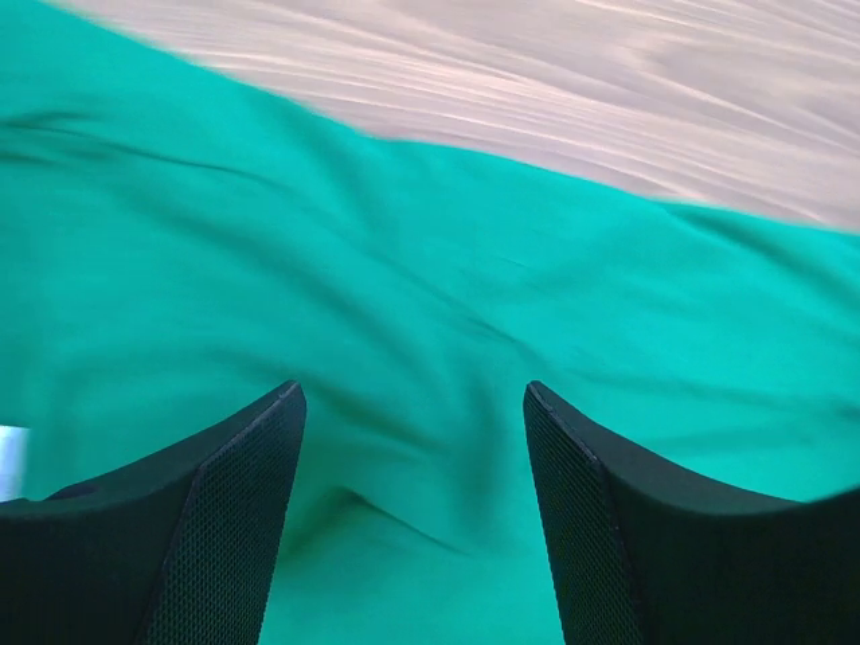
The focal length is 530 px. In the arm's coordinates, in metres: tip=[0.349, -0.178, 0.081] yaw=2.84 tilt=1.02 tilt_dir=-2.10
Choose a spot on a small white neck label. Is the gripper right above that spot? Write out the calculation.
Small white neck label: pixel (14, 437)
Spot straight below the gripper: (363, 392)
Error right in the picture ~ -0.116 m
Error up in the picture ~ -0.014 m
Picture right, in the arm's axes = (cos(yaw), sin(yaw)) = (cos(2.84), sin(2.84)) = (-0.955, 0.297)
Picture up, in the arm's axes = (-sin(yaw), cos(yaw)) = (-0.297, -0.955)
Move = error right * picture right + error up * picture up = -0.116 * (-0.955, 0.297) + (-0.014) * (-0.297, -0.955) = (0.115, -0.021) m
Goal = tip + move = (0.349, -0.178) + (0.115, -0.021) = (0.464, -0.199) m
Distance to move = sqrt(0.115**2 + (-0.021)**2) = 0.117 m
Lined up (within 0.02 m)? 0.117 >= 0.02, so no
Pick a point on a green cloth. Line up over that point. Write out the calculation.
Green cloth: pixel (210, 242)
Spot straight below the gripper: (363, 392)
Error right in the picture ~ -0.059 m
Error up in the picture ~ 0.055 m
Picture right, in the arm's axes = (cos(yaw), sin(yaw)) = (cos(2.84), sin(2.84)) = (-0.955, 0.297)
Picture up, in the arm's axes = (-sin(yaw), cos(yaw)) = (-0.297, -0.955)
Move = error right * picture right + error up * picture up = -0.059 * (-0.955, 0.297) + 0.055 * (-0.297, -0.955) = (0.040, -0.070) m
Goal = tip + move = (0.349, -0.178) + (0.040, -0.070) = (0.389, -0.248) m
Distance to move = sqrt(0.040**2 + (-0.070)**2) = 0.081 m
Already lined up (within 0.02 m)? 0.081 >= 0.02, so no
